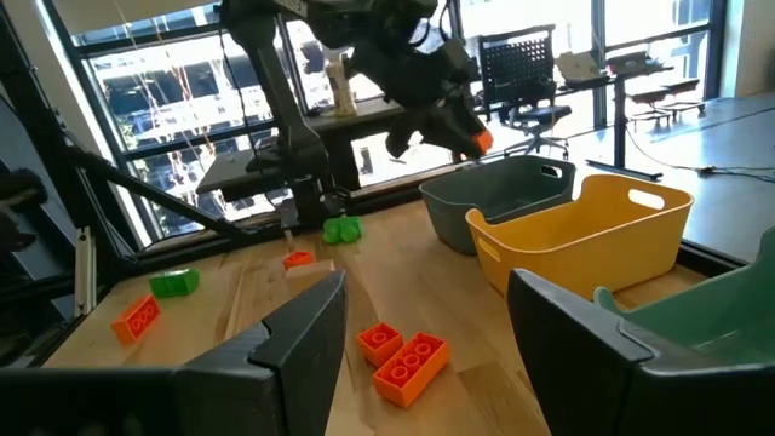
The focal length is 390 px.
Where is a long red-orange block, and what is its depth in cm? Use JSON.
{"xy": [402, 379], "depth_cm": 31.3}
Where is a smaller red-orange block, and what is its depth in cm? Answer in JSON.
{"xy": [380, 340], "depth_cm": 37.2}
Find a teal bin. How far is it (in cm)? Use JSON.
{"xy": [715, 319], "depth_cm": 30.5}
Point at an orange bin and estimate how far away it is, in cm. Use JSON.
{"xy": [601, 241], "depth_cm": 34.7}
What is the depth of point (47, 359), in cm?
48.8
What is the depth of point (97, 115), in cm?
289.5
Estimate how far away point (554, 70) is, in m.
2.51
